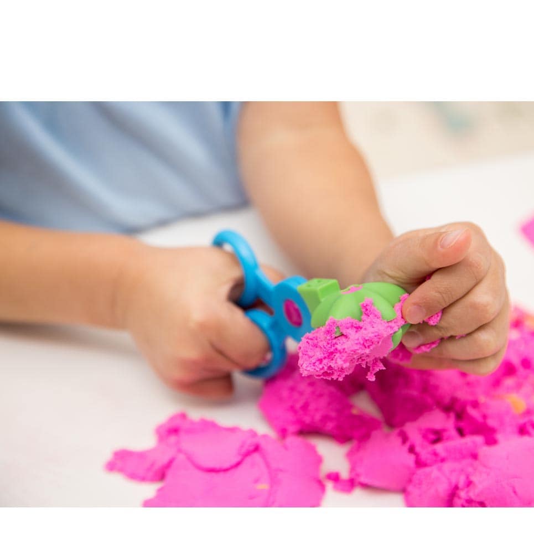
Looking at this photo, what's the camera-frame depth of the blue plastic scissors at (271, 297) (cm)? Estimated at 51.1 centimeters.
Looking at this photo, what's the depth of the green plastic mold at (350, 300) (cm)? Estimated at 44.1 centimeters.
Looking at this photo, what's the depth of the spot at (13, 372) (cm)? Estimated at 56.2 centimeters.
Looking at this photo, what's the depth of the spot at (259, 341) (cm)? Estimated at 52.4 centimeters.
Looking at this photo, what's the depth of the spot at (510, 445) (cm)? Estimated at 48.5 centimeters.
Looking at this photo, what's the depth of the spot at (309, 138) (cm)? Estimated at 63.9 centimeters.
